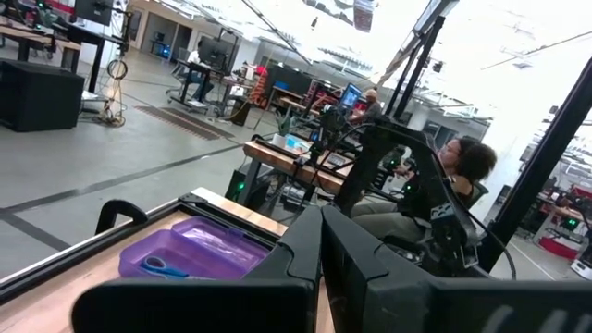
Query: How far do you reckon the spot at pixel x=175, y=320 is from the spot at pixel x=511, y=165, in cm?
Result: It's about 544 centimeters.
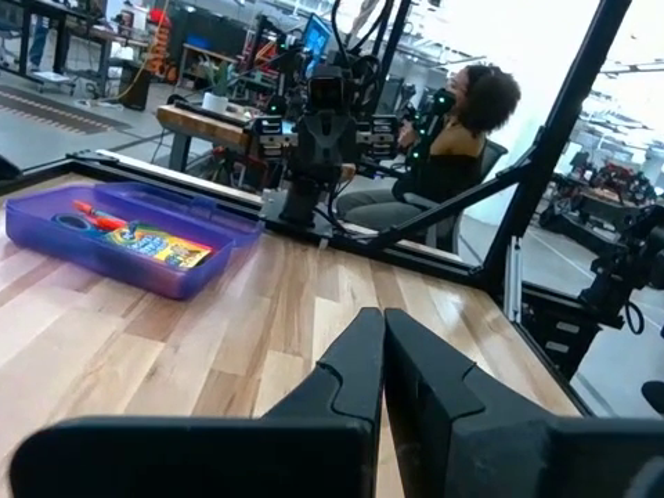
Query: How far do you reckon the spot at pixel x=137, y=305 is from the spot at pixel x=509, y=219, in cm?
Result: It's about 60 centimeters.
